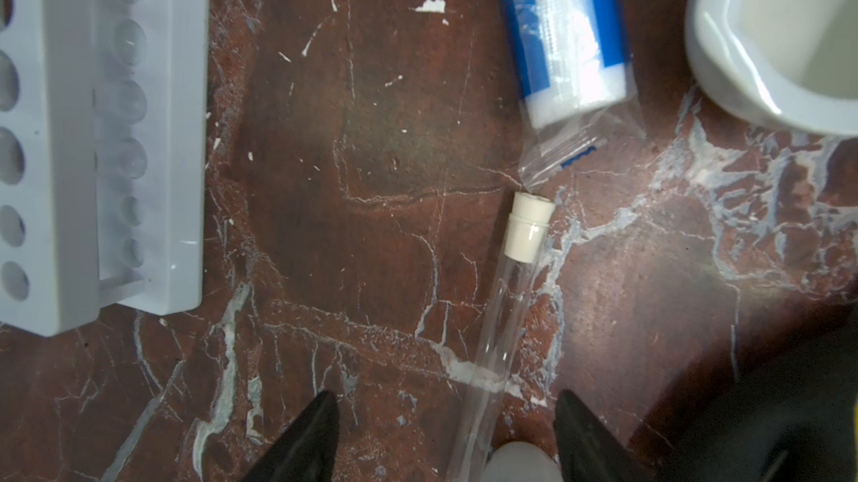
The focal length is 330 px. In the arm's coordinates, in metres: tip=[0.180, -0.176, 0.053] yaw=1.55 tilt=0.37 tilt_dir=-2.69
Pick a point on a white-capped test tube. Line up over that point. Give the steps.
White-capped test tube: pixel (498, 337)
Going straight down, the gripper lands at: (464, 333)
Offset right in the image ≈ 0.015 m
Offset up in the image ≈ -0.001 m
Image right, in the arm's axes = (cos(yaw), sin(yaw)) = (cos(1.55), sin(1.55)) = (0.021, 1.000)
Image up, in the arm's axes = (-sin(yaw), cos(yaw)) = (-1.000, 0.021)
Move = offset right * image right + offset up * image up = 0.015 * (0.021, 1.000) + (-0.001) * (-1.000, 0.021) = (0.001, 0.015) m
Target = tip + move = (0.180, -0.176) + (0.001, 0.015) = (0.181, -0.161) m
Distance to move = sqrt(0.001^2 + 0.015^2) = 0.015 m
Already lined up (within 0.02 m)? 0.015 < 0.02, so yes
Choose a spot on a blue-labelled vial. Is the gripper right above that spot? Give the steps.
Blue-labelled vial: pixel (556, 27)
Going straight down, the gripper lands at: (464, 333)
Offset right in the image ≈ 0.030 m
Offset up in the image ≈ 0.102 m
Image right, in the arm's axes = (cos(yaw), sin(yaw)) = (cos(1.55), sin(1.55)) = (0.021, 1.000)
Image up, in the arm's axes = (-sin(yaw), cos(yaw)) = (-1.000, 0.021)
Move = offset right * image right + offset up * image up = 0.030 * (0.021, 1.000) + 0.102 * (-1.000, 0.021) = (-0.101, 0.032) m
Target = tip + move = (0.180, -0.176) + (-0.101, 0.032) = (0.079, -0.144) m
Distance to move = sqrt((-0.101)^2 + 0.032^2) = 0.106 m
Lined up (within 0.02 m)? 0.106 >= 0.02, so no
